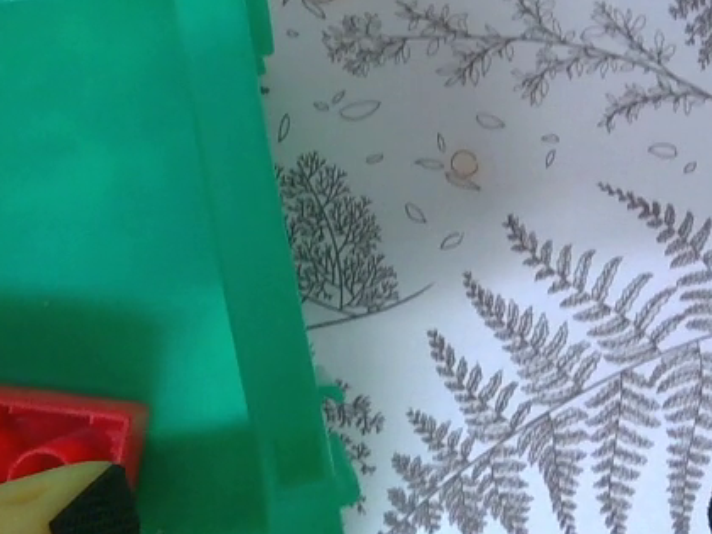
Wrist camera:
Tell me the distance between pixel (529, 209) and pixel (633, 490). Report lengths in cm. Roughly is fine. 8 centimeters or so.
How far is pixel (529, 209) from where the picture was taken (cm)? Roughly is fine. It's 18 centimeters away.
How far is it from pixel (631, 77) over to pixel (56, 36) (cm)? Roughly is fine. approx 16 centimeters
What is the distance between the camera and pixel (127, 236) (cm)? Roughly is fine. That's 17 centimeters.
Distance of pixel (633, 490) from the lens (cm)? Roughly is fine. Close to 17 centimeters.
Distance, pixel (127, 236) to pixel (443, 478) (cm)? Roughly is fine. I get 10 centimeters.
